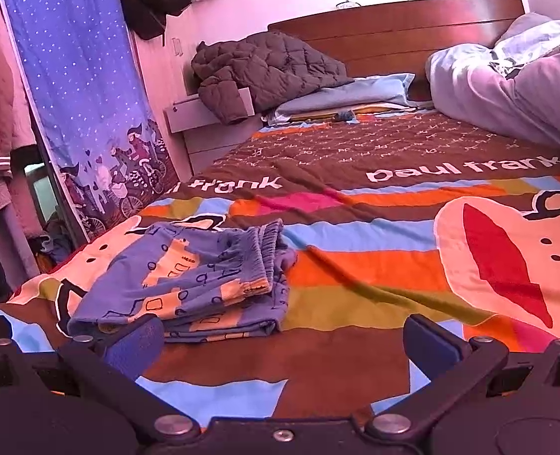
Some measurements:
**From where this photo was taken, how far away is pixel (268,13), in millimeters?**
roughly 1929 mm

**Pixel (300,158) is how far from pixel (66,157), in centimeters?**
roughly 69.5 cm

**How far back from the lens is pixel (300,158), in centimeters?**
roughly 94.1 cm

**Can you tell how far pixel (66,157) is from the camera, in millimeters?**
roughly 969 mm

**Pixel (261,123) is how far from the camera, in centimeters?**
roughly 169.1 cm

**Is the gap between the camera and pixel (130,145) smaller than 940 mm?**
no

